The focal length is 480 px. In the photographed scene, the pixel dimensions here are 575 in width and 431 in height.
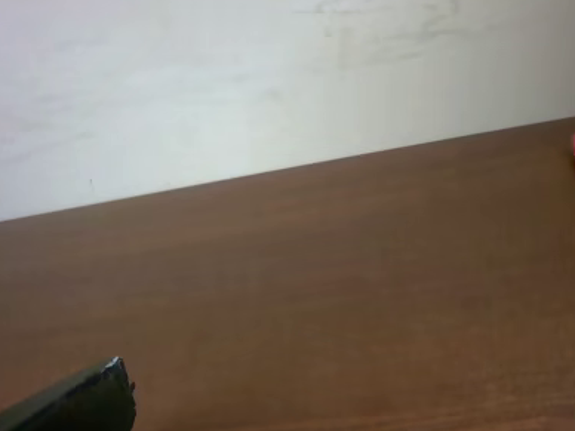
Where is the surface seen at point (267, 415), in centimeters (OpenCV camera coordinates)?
(-1.1, 12.5, 30.6)

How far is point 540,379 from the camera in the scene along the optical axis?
0.268 meters

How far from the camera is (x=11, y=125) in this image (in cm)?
64.7

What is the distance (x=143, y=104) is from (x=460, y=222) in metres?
0.410

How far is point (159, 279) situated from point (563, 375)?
1.168ft

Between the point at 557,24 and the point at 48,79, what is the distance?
1.991 feet

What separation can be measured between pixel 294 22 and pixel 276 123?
124 millimetres

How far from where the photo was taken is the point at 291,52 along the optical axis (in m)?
0.566

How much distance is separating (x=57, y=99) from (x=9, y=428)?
629mm

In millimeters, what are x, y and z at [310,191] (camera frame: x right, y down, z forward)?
(28, -28, 560)

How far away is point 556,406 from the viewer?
0.251 meters

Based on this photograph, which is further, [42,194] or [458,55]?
[42,194]

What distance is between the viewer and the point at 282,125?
61.3 cm

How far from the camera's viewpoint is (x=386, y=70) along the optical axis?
22.22 inches

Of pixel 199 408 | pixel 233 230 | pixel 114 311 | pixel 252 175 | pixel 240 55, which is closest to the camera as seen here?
pixel 199 408

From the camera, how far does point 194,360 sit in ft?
1.207

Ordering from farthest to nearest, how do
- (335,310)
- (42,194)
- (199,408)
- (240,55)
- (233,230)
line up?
(42,194) > (240,55) > (233,230) > (335,310) > (199,408)

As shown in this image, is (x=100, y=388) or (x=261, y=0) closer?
(x=100, y=388)

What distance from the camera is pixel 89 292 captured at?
19.32 inches

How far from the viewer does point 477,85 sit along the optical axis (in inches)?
22.11

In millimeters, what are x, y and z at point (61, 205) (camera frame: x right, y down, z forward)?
(-304, -15, 702)

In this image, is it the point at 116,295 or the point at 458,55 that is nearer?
the point at 116,295

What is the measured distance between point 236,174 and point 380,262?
11.84 inches
